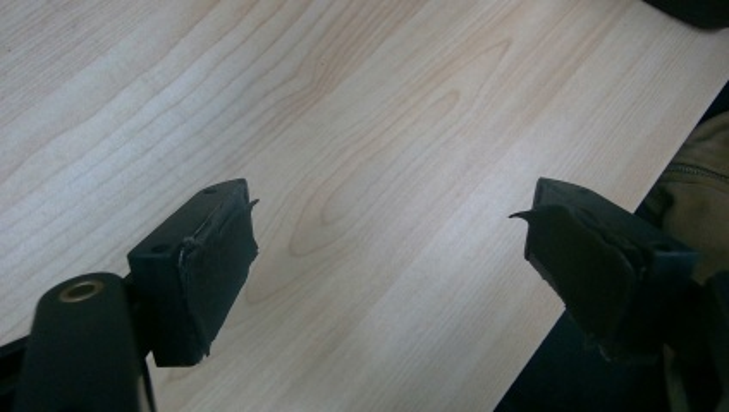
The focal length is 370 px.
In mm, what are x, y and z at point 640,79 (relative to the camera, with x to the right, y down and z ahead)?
(175, -81, 235)

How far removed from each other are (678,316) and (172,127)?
19.5cm

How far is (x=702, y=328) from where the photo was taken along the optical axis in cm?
6.3

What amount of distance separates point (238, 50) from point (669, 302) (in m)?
0.196

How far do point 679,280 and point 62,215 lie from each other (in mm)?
216

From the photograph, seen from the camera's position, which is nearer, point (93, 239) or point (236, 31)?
point (93, 239)

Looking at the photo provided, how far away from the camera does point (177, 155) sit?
17.8 cm

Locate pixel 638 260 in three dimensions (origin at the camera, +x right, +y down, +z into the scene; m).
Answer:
(0.050, 0.010, 0.068)

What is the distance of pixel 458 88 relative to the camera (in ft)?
0.687

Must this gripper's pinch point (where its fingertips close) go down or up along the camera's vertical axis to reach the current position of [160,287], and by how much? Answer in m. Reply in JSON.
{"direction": "down", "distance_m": 0.020}

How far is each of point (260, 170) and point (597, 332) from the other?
153mm

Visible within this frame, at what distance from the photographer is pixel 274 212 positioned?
0.183 m

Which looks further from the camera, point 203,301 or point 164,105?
point 164,105

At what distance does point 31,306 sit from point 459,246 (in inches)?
7.83

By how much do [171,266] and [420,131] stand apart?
6.23 inches

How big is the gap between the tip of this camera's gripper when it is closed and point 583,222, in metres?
0.051

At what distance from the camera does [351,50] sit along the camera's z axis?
200mm

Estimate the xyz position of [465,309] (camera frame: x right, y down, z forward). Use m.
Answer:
(0.053, 0.055, 0.196)

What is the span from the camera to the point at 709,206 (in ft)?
0.916

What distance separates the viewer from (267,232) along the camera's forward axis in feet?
0.595

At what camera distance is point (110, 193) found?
0.170 m

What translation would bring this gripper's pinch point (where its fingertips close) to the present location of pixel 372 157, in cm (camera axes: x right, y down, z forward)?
(-0.1, -2.1, 8.8)

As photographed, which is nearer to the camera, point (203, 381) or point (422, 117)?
point (203, 381)

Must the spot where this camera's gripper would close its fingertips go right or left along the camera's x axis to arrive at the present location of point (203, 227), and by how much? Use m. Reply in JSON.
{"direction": "left", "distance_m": 0.038}

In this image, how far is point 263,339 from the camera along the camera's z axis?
175mm
